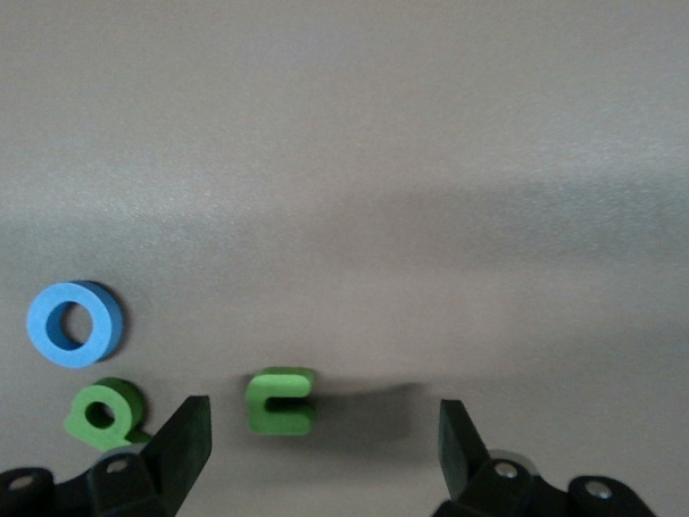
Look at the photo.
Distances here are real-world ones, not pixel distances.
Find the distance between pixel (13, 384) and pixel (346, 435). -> 13.3cm or so.
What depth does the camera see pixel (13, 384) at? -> It's 17.6cm away.
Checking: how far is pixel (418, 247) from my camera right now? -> Maybe 16.0cm.
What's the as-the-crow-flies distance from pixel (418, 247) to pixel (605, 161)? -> I'd say 7.2cm.
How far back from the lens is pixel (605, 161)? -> Estimated at 15.3cm.
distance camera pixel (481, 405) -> Maybe 16.4cm.
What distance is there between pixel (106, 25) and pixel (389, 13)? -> Estimated: 10.2cm.
